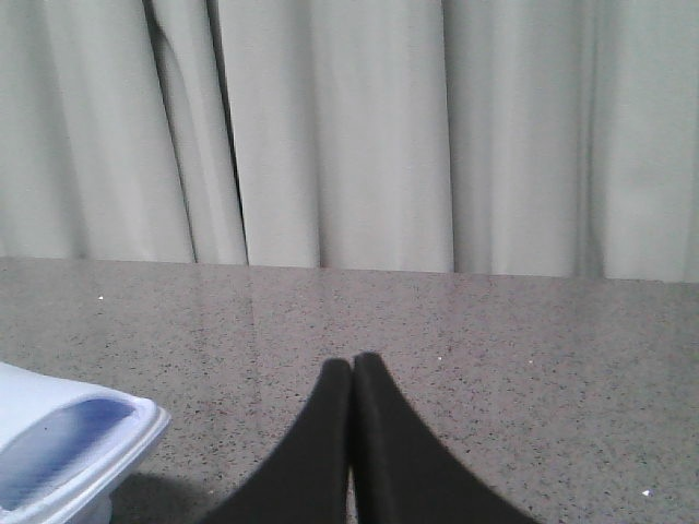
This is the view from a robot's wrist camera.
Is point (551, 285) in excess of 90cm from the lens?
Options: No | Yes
No

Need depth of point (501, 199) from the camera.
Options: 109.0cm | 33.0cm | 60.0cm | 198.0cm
60.0cm

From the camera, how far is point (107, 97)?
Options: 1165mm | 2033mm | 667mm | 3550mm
667mm

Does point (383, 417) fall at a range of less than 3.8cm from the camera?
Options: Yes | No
No

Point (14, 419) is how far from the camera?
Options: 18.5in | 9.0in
9.0in

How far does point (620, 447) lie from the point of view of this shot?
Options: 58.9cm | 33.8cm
33.8cm

